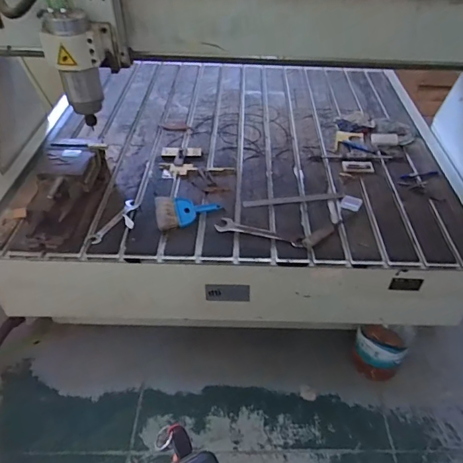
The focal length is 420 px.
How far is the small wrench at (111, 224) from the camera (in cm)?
117.9
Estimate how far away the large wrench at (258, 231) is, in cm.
115.0
